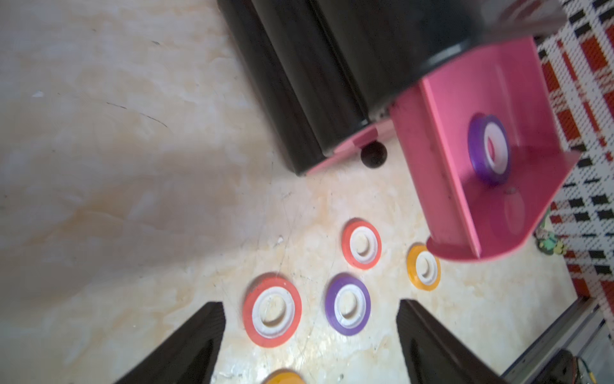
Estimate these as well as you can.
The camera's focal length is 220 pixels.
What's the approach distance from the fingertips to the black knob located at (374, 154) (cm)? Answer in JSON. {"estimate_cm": 17.6}
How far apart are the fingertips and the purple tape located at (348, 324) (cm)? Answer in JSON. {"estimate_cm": 16.1}
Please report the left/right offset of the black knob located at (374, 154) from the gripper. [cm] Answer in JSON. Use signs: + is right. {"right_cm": 7.5}
